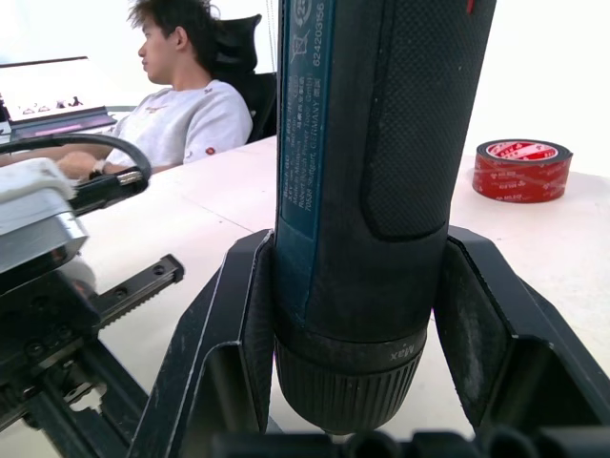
The segment joining the surface at [502, 264] and the surface at [381, 160] has a length of 3cm.
The estimated depth of the surface at [387, 372] from the camera is 8cm.
From the look of it, the surface at [402, 322] is 8cm from the camera.
The camera sees the surface at [379, 365] at a depth of 8cm.
In camera coordinates, the surface at [502, 264] has a depth of 7cm.
The straight-line distance between the surface at [387, 372] and the surface at [166, 140] is 97cm.
The camera is separated from the surface at [166, 140] by 94cm.
